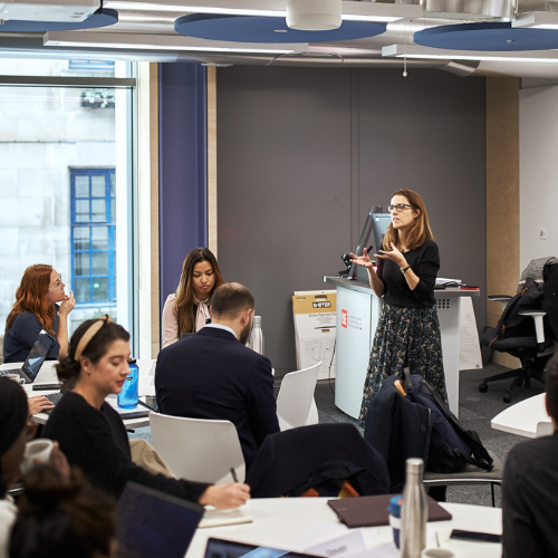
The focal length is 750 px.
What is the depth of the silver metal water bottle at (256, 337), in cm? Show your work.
Edges: (257, 315), (257, 352)
Physical span ≈ 21.5 cm
Span in the image = 352 - 315 = 37 px
Distance = focal length · physical span / span in the image = 750 · 21.5 / 37 = 435.8 cm
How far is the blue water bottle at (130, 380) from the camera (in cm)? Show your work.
Edges: (129, 358), (129, 408)
Physical span ≈ 22.7 cm
Span in the image = 408 - 358 = 50 px
Distance = focal length · physical span / span in the image = 750 · 22.7 / 50 = 340.5 cm
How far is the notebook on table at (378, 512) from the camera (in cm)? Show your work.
Edges: (336, 514), (441, 506)
Physical span ≈ 29.4 cm
Span in the image = √((441 - 336)² + (514 - 506)²) = 105 px
Distance = focal length · physical span / span in the image = 750 · 29.4 / 105 = 210.0 cm
